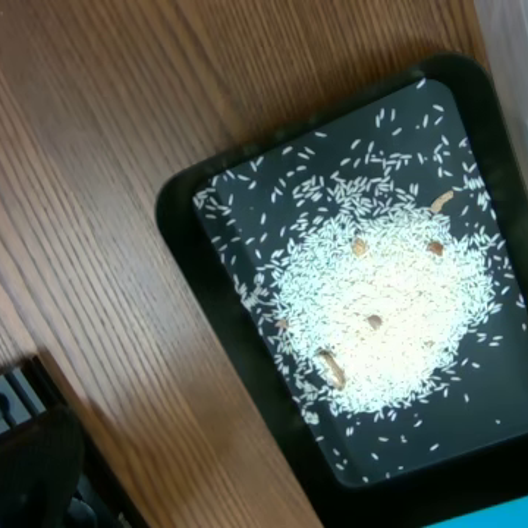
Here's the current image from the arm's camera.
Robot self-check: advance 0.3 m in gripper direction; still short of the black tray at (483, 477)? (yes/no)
no
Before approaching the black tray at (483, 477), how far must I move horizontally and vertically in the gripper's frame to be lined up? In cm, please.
11.9 cm to the right and 20.4 cm down
